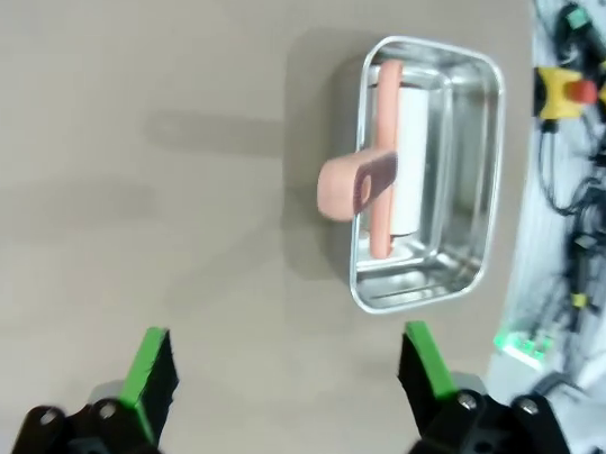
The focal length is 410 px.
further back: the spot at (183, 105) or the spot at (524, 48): the spot at (524, 48)
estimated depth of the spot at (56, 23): 0.199 m
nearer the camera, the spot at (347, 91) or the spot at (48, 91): the spot at (48, 91)
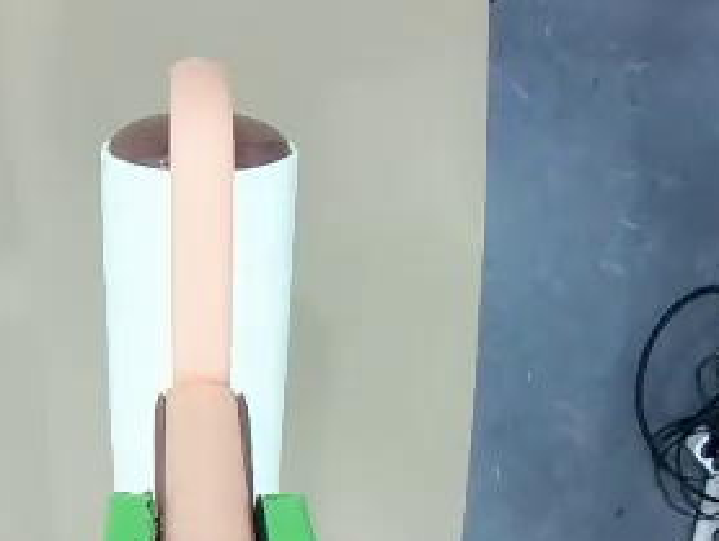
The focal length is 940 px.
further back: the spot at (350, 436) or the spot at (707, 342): the spot at (707, 342)
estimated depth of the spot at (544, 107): 1.325 m
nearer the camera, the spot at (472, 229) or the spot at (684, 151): the spot at (472, 229)
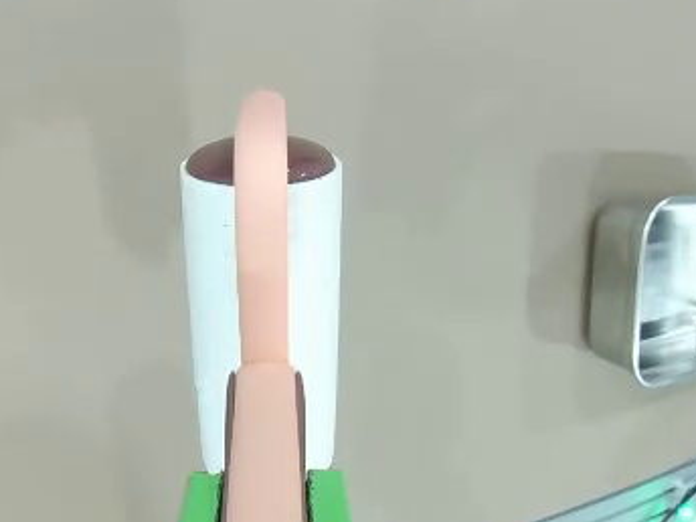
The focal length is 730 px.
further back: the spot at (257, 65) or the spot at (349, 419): the spot at (349, 419)
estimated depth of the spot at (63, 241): 0.333 m
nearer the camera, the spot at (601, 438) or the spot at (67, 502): the spot at (67, 502)
